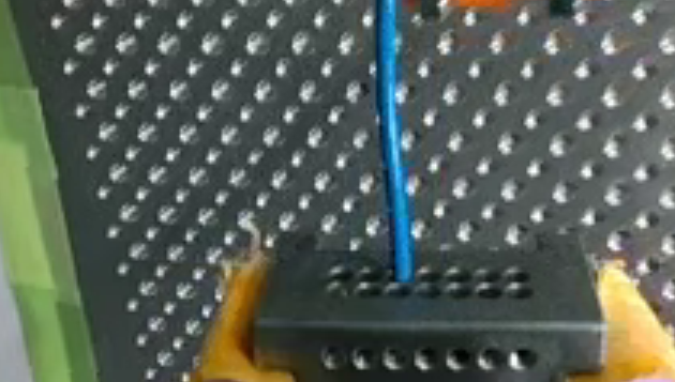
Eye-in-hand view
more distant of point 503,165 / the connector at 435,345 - point 503,165
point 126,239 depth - 457 millimetres
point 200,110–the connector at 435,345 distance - 312 millimetres
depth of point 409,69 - 366 millimetres
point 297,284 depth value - 119 millimetres
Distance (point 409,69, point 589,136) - 72 millimetres
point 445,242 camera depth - 394 millimetres
